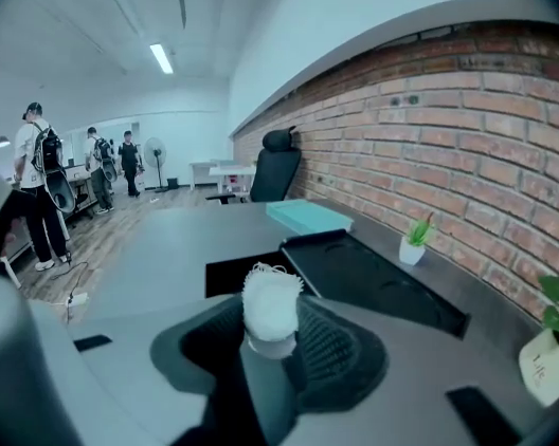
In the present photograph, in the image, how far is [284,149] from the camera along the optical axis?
102.7cm

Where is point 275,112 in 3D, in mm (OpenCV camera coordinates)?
(-29, -1065, 1342)

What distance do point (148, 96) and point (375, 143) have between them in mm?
5248

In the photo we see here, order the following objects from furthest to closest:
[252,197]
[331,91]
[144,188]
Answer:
[144,188], [252,197], [331,91]

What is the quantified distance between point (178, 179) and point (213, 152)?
1257 millimetres

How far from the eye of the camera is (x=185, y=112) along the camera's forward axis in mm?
3309

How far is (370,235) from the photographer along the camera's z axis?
469 mm

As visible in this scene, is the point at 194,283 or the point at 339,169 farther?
the point at 339,169

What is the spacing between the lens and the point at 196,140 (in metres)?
3.743

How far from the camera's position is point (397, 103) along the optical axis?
403 millimetres

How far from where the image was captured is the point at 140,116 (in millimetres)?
2827

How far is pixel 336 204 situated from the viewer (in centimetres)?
75.0

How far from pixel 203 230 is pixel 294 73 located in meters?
0.977

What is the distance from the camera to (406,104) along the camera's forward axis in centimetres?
37.8

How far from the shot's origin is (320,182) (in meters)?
0.886

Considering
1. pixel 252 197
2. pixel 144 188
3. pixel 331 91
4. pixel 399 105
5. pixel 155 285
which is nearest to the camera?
pixel 155 285

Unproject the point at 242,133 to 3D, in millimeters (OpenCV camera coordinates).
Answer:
(-698, -1728, 2773)

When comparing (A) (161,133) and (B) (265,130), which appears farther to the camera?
(A) (161,133)

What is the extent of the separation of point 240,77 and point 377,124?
9.049ft

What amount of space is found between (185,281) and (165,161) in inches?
189.14

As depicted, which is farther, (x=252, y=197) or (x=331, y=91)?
(x=252, y=197)

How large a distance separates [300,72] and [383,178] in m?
0.723

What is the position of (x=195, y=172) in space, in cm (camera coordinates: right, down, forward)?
(-241.5, -143.8, 411.1)
